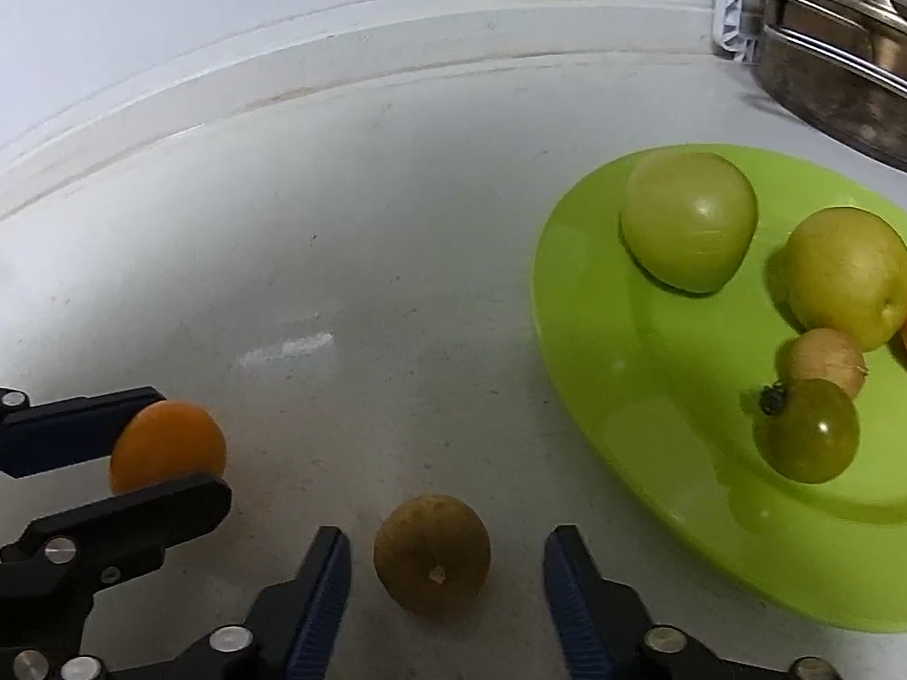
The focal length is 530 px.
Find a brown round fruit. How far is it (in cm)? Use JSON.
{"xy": [431, 551], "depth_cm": 11.0}
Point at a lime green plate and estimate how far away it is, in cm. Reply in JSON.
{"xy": [821, 543], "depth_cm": 10.6}
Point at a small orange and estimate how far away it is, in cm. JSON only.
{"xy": [170, 440], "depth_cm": 12.0}
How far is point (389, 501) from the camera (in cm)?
14.4
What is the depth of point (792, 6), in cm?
21.7
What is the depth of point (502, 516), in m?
0.138
